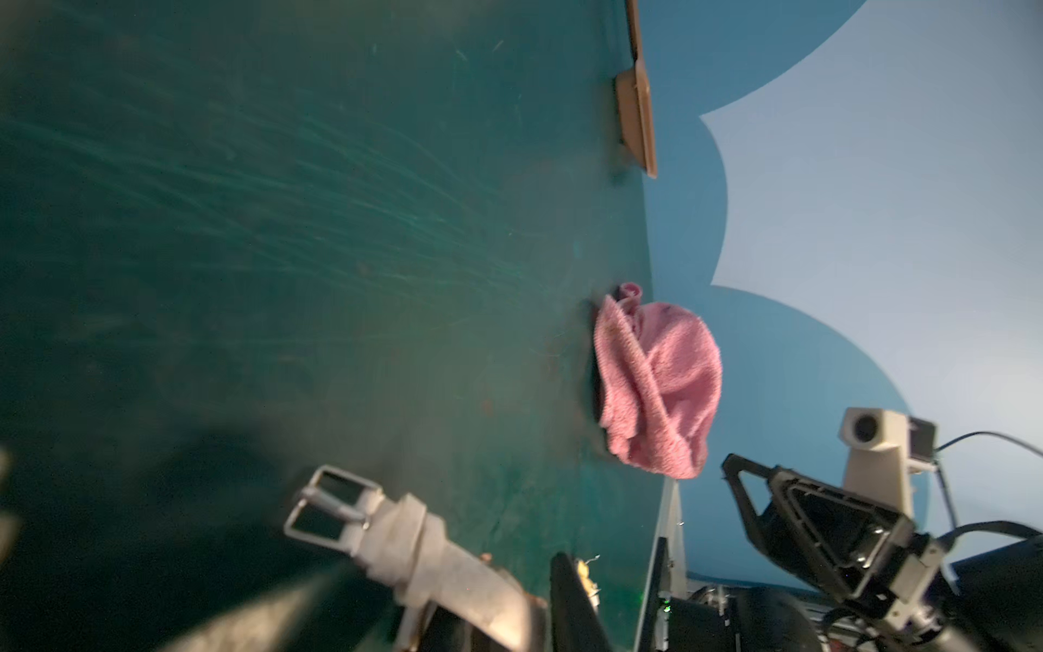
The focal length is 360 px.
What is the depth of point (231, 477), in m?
0.066
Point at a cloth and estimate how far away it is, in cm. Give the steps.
Location: (657, 349)
Opposite edges: (634, 465), (670, 304)
Span in the image = sqrt((670 - 634)^2 + (465 - 304)^2) = 165 px
Physical span: about 12.8 cm
Distance from the camera = focal length * physical span / span in the image = 360 * 12.8 / 165 = 27.9 cm
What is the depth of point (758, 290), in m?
0.508
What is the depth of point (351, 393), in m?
0.089
